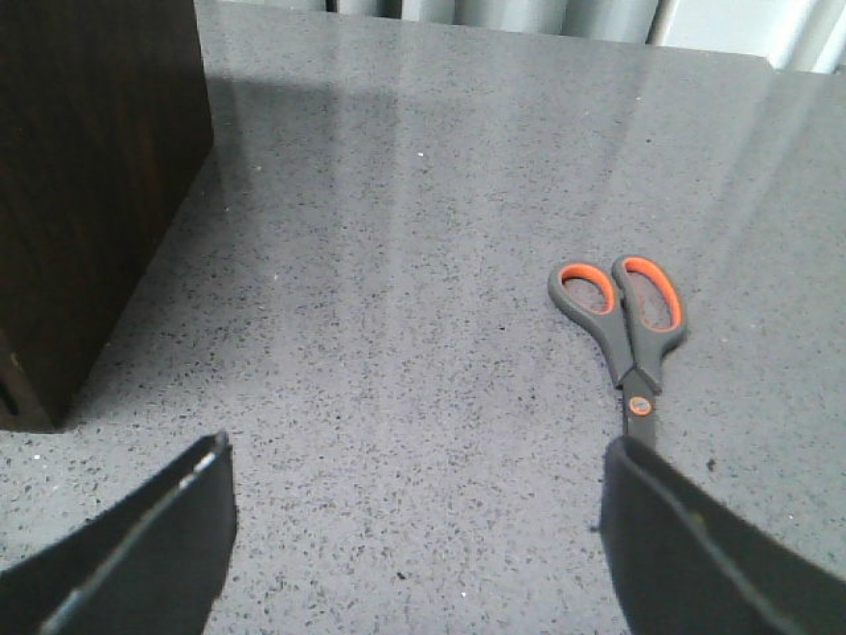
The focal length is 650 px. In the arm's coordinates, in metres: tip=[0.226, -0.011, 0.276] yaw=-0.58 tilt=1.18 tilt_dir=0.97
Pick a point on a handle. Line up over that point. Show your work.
Handle: pixel (606, 324)
Where the gripper would land: below the image
Gap right in the image ≈ 0.109 m
Gap up in the image ≈ 0.192 m
Image right, in the arm's axes = (cos(yaw), sin(yaw)) = (cos(-0.58), sin(-0.58)) = (0.836, -0.548)
Image up, in the arm's axes = (-sin(yaw), cos(yaw)) = (0.548, 0.836)
Move = gap right × image right + gap up × image up = 0.109 × (0.836, -0.548) + 0.192 × (0.548, 0.836) = (0.196, 0.101) m
New position = tip + move = (0.226, -0.011) + (0.196, 0.101) = (0.422, 0.090) m
Distance to move = √(0.196² + 0.101²) = 0.220 m
Already lined up (within 0.02 m)? 0.220 ≥ 0.02, so no
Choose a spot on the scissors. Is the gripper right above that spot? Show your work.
Scissors: pixel (632, 344)
Where the gripper would land: below the image
Gap right in the image ≈ 0.122 m
Gap up in the image ≈ 0.180 m
Image right, in the arm's axes = (cos(yaw), sin(yaw)) = (cos(-0.58), sin(-0.58)) = (0.836, -0.548)
Image up, in the arm's axes = (-sin(yaw), cos(yaw)) = (0.548, 0.836)
Move = gap right × image right + gap up × image up = 0.122 × (0.836, -0.548) + 0.180 × (0.548, 0.836) = (0.201, 0.084) m
New position = tip + move = (0.226, -0.011) + (0.201, 0.084) = (0.427, 0.073) m
Distance to move = √(0.201² + 0.084²) = 0.218 m
Lined up (within 0.02 m)? 0.218 ≥ 0.02, so no
